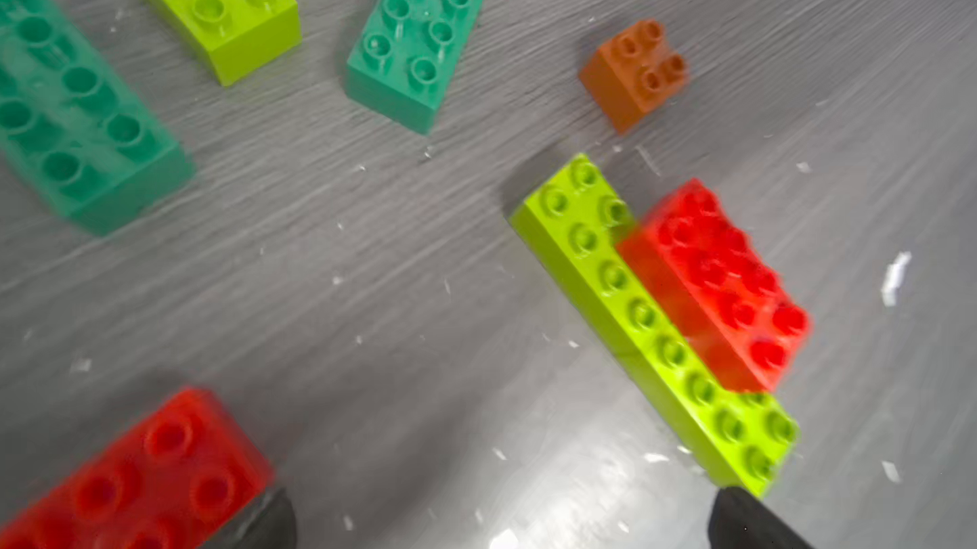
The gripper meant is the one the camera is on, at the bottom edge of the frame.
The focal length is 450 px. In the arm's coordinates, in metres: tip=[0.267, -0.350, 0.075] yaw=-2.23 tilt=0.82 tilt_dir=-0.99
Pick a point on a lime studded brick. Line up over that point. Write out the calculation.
Lime studded brick: at (736, 432)
Going straight down, the gripper lands at: (439, 480)
Error right in the image ≈ 0.101 m
Error up in the image ≈ 0.012 m
Image right, in the arm's axes = (cos(yaw), sin(yaw)) = (cos(-2.23), sin(-2.23)) = (-0.612, -0.790)
Image up, in the arm's axes = (-sin(yaw), cos(yaw)) = (0.790, -0.612)
Move = error right × image right + error up × image up = 0.101 × (-0.612, -0.790) + 0.012 × (0.790, -0.612) = (-0.052, -0.087) m
New position = tip + move = (0.267, -0.350) + (-0.052, -0.087) = (0.215, -0.437) m
Length of the move = √((-0.052)² + (-0.087)²) = 0.101 m
Lined up already (within 0.02 m)? 0.101 ≥ 0.02, so no
